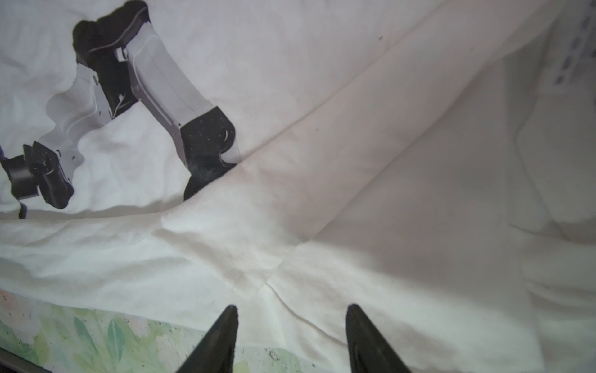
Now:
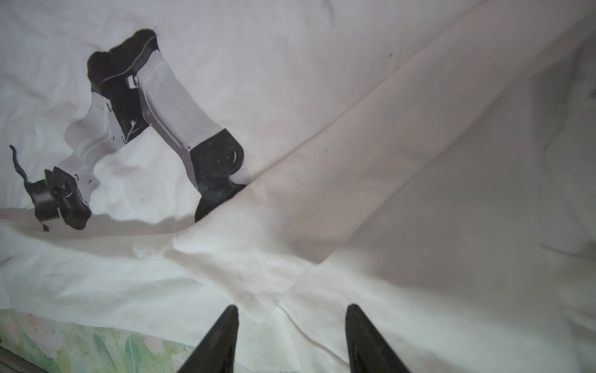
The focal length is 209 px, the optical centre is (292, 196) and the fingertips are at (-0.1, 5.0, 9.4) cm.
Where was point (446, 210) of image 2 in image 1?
[425, 192]
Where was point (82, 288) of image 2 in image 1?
[62, 269]
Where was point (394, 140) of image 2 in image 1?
[380, 122]
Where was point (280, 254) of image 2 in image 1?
[270, 233]
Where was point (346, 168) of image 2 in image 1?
[334, 148]
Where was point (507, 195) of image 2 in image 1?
[480, 178]
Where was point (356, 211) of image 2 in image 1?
[343, 192]
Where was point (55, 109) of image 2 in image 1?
[36, 80]
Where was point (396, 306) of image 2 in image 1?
[377, 282]
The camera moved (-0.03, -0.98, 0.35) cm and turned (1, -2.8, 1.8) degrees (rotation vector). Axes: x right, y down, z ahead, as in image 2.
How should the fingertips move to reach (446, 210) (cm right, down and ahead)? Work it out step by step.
Match in image 1: (425, 192)
Lens distortion: small
Without the rotation = (425, 192) rotated by (-1, 2.8, -1.8) degrees = (440, 191)
Shift in y = 191 - 210 = -19 px
Pixels from centre = 191 - 196 = -5 px
Depth = (focal length * move down - pixels from centre * move ahead) / shift = (209 * (-0.98) - (-5) * 0.35) / (-19) = (-204.82 - (-1.75)) / (-19) = -203.07 / (-19) = 10.7 cm
Right of the camera = (x - centre x) * depth / focal length = (446 - 292) * 10.7 / 209 = 7.9 cm
Down from the camera = (y - centre y) * depth / focal length = (210 - 196) * 10.7 / 209 = 0.7 cm
Offset = (right, down, depth) - fingertips = (7.9, 0.7, 10.7) - (-0.1, 5.0, 9.4) = (8.0, -4.3, 1.3) cm
Is that point where the fingertips would close? no
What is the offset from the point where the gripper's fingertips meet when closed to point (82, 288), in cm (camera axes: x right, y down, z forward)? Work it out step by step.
Match in image 1: (62, 269)
Lens distortion: small, but non-square pixels can throw off triangulation
Depth ~ 21.3 cm
Right of the camera ~ -21.6 cm
Down from the camera ~ 8.8 cm
Offset = (right, down, depth) - fingertips = (-21.6, 8.8, 21.3) - (-0.1, 5.0, 9.4) = (-21.5, 3.8, 11.9) cm
Is that point where the fingertips would close? no
